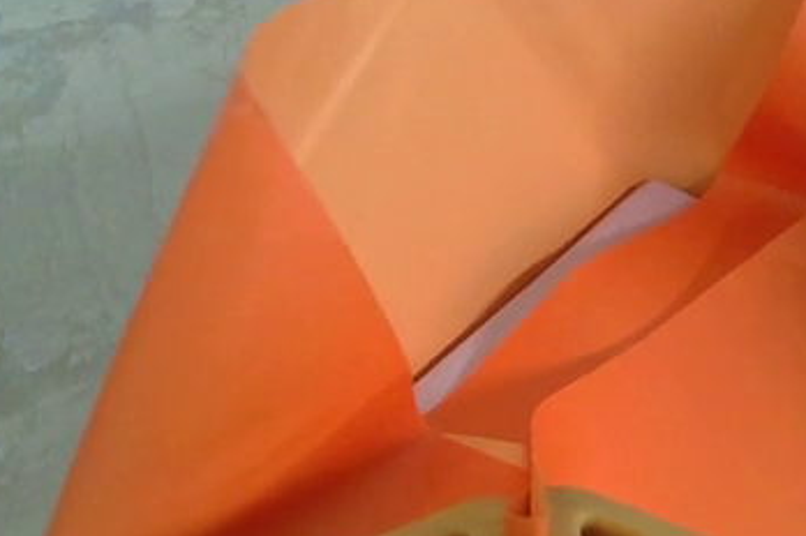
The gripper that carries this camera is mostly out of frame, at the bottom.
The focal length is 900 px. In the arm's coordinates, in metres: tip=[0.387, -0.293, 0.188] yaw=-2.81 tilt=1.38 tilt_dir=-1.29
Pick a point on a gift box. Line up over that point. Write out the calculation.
Gift box: at (585, 273)
Where the gripper would land: below the image
Gap right in the image: about 0.017 m
Gap up in the image: about 0.066 m
Image right, in the arm's axes = (cos(yaw), sin(yaw)) = (cos(-2.81), sin(-2.81)) = (-0.946, -0.326)
Image up, in the arm's axes = (-sin(yaw), cos(yaw)) = (0.326, -0.946)
Move = gap right * image right + gap up * image up = 0.017 * (-0.946, -0.326) + 0.066 * (0.326, -0.946) = (0.005, -0.068) m
Goal = tip + move = (0.387, -0.293) + (0.005, -0.068) = (0.392, -0.361) m
Distance to move = sqrt(0.005^2 + (-0.068)^2) = 0.068 m
Lined up before moving (within 0.02 m)? 0.068 >= 0.02, so no
